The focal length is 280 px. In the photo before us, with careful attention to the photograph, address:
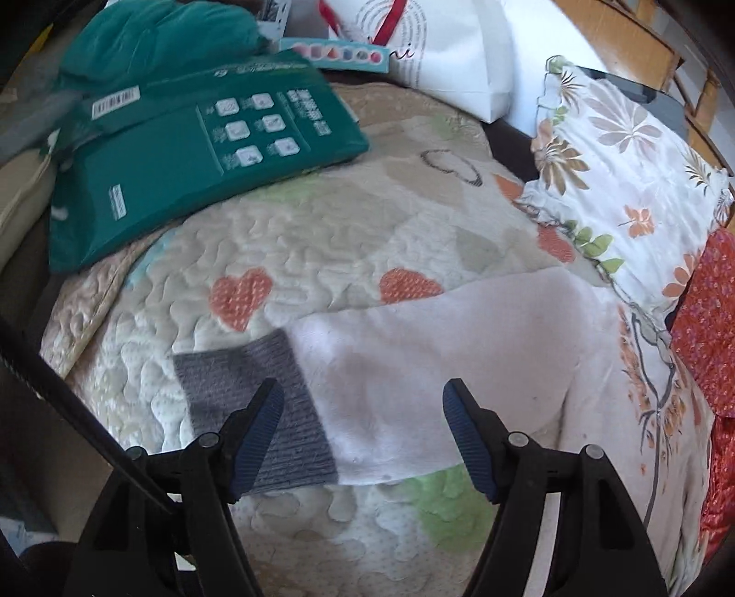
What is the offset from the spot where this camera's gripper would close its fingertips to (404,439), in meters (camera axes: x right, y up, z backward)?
(0.023, -0.037, -0.011)

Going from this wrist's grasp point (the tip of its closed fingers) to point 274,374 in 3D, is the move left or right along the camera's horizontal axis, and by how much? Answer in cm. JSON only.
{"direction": "left", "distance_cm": 4.8}

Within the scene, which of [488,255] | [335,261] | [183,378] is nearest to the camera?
[183,378]

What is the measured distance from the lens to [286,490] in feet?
0.378

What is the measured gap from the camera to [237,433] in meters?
0.072

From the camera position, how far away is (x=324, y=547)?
4.02 inches

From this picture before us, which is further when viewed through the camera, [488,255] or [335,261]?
[488,255]

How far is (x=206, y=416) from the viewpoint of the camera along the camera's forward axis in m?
0.123

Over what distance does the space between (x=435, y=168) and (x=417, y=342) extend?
0.944 feet

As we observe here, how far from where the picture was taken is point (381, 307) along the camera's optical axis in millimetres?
190

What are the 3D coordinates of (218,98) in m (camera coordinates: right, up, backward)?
(-0.139, 0.202, -0.189)

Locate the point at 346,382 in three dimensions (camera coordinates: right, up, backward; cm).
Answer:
(-0.9, -4.1, -15.3)

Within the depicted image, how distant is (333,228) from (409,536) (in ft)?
0.722

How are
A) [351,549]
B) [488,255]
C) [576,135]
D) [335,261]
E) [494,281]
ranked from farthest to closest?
[576,135] > [488,255] > [494,281] > [335,261] > [351,549]

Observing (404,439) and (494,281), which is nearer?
(404,439)

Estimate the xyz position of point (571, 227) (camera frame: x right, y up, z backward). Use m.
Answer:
(0.349, 0.137, -0.366)

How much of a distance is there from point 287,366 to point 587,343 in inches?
12.57

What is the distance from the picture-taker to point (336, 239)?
217 mm

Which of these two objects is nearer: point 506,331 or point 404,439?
point 404,439

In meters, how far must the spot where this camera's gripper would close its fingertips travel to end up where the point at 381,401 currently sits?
0.029

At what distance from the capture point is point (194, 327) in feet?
0.481

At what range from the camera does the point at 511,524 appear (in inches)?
1.55

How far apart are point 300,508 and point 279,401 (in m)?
0.063

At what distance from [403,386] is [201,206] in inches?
8.06

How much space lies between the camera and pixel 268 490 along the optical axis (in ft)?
0.369

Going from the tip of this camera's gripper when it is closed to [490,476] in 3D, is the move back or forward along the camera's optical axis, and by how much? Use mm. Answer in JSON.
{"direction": "back", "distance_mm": 71}

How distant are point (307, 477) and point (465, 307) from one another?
0.548 feet
